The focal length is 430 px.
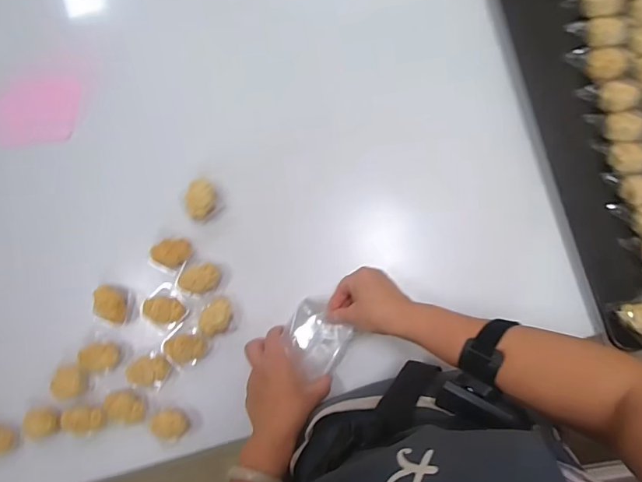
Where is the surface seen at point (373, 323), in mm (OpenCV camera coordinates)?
(57, 91, 461)

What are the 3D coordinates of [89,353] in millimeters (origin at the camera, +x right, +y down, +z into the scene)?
(-308, 152, 566)

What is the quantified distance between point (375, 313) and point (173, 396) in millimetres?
304

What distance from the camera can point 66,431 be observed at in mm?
555

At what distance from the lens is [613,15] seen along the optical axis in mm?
582

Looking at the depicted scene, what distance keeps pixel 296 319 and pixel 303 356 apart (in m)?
0.048

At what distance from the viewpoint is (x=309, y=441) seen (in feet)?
1.465

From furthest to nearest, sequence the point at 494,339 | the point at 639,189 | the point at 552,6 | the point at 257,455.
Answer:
1. the point at 552,6
2. the point at 639,189
3. the point at 257,455
4. the point at 494,339

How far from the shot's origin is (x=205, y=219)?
0.589 metres

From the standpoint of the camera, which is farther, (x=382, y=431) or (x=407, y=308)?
(x=407, y=308)

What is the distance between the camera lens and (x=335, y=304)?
0.530 metres

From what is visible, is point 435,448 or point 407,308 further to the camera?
point 407,308

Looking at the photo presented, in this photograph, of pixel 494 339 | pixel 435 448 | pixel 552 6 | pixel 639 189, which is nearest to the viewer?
pixel 435 448

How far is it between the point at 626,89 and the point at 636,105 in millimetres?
34

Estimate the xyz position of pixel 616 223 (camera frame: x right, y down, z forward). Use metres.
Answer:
(0.393, -0.020, 0.577)

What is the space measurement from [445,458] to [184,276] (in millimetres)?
406

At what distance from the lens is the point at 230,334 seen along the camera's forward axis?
57.7cm

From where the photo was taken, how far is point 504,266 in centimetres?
60.3

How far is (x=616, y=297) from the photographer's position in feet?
1.861

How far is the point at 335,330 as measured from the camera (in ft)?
1.754

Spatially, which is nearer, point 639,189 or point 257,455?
point 257,455

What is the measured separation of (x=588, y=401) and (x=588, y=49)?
48.0cm

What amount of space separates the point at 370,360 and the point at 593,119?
0.443 m
